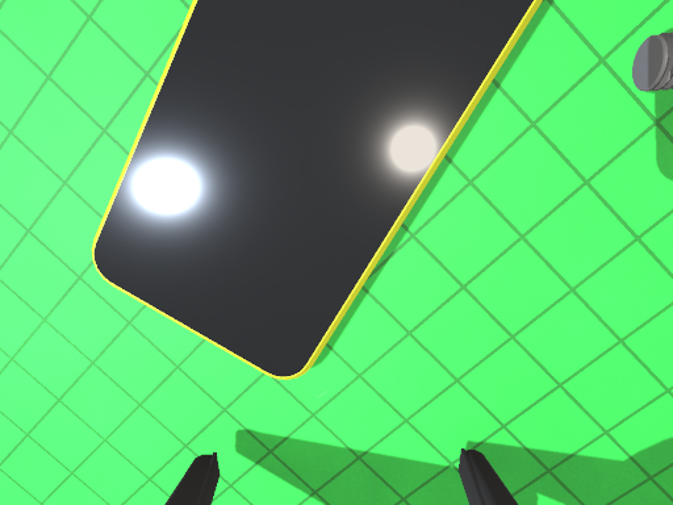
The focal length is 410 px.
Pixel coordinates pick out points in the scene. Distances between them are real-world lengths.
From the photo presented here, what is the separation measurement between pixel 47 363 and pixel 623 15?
19.9 centimetres

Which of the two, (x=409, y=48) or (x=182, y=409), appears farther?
(x=182, y=409)

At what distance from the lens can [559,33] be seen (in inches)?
3.99

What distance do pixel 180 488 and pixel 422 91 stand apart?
12.4 cm

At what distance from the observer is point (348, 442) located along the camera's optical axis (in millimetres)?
134

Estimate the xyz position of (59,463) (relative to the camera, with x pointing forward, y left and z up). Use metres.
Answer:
(0.149, 0.102, -0.078)

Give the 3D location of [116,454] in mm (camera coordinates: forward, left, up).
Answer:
(145, 79, -72)

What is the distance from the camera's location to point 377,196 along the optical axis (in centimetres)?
10.7

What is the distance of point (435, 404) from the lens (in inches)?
5.03

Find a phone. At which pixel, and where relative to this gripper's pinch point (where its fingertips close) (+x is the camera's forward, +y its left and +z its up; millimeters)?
(292, 161), offset (-20, 12, 90)

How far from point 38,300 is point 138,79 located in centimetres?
8.0

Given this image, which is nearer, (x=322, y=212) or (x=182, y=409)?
(x=322, y=212)

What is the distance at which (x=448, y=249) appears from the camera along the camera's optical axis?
116 millimetres

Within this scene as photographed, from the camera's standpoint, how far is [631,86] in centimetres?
10.2

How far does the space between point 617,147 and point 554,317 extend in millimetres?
49

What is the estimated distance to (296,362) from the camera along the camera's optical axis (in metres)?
0.12

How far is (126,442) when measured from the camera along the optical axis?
0.472 feet
